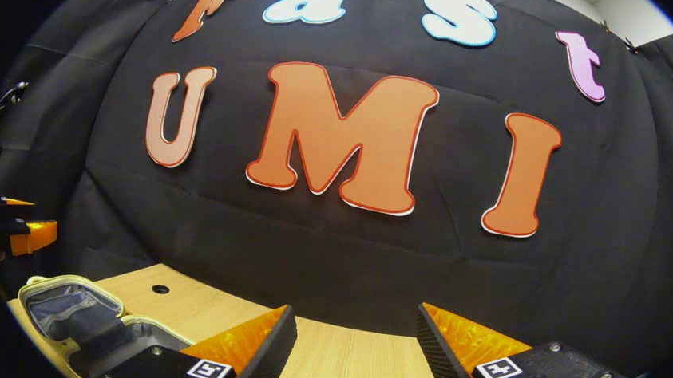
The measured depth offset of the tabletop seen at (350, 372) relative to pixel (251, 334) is 31.0 cm.
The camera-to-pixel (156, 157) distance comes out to 58.2 cm.
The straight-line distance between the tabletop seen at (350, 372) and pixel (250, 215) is 45.4 cm.
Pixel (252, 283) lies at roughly 59.8 cm from the camera.
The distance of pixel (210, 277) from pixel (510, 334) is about 87.1 cm.
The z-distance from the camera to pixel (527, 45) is 41.0 cm.
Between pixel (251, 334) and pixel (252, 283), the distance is 55.8 cm.
